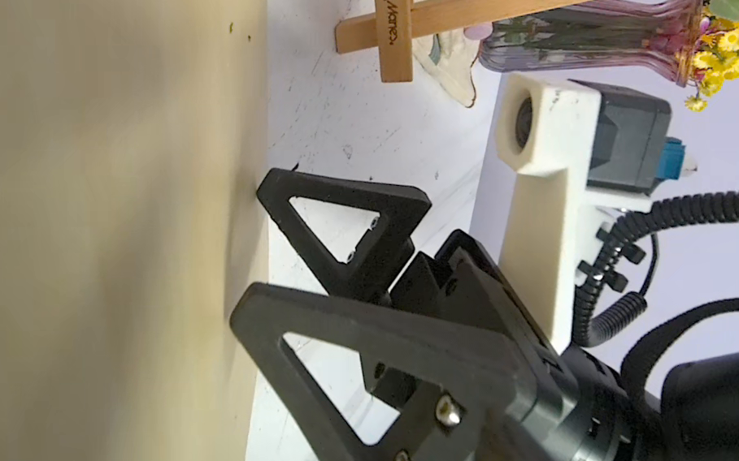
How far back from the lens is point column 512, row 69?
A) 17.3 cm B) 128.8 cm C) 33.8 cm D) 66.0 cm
D)
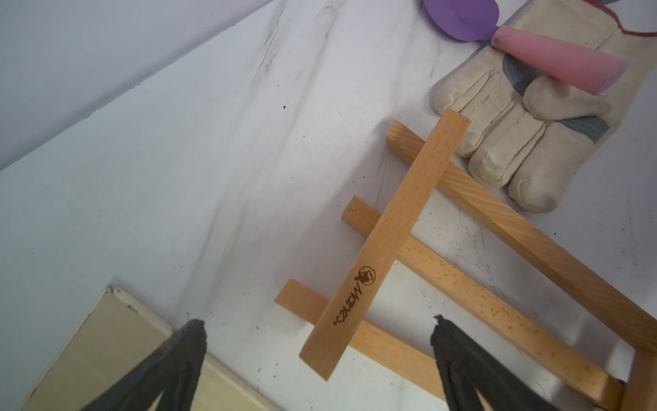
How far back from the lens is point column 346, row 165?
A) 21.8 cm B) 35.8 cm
A)
